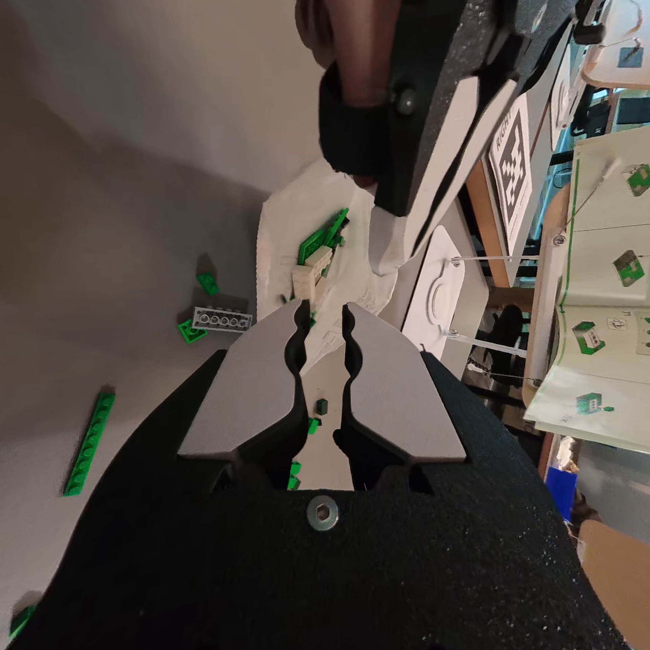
Determine whether pixel (470, 625) is positioned at a distance of less than 2cm from the camera.
no
what is distance of pixel (34, 207) to the camera
Answer in cm. Just the number.
14.5
Is it the case that pixel (144, 532) is closer to the camera than pixel (606, 422)?
yes
Seen from the camera, which is farther off, pixel (349, 182) or pixel (499, 143)?
pixel (499, 143)
How far are pixel (144, 532) and pixel (349, 182) from each other? Answer in cm. Just the number.
26.8
how far is it pixel (34, 207) to pixel (470, 625)
Answer in cm. Just the number.
23.0
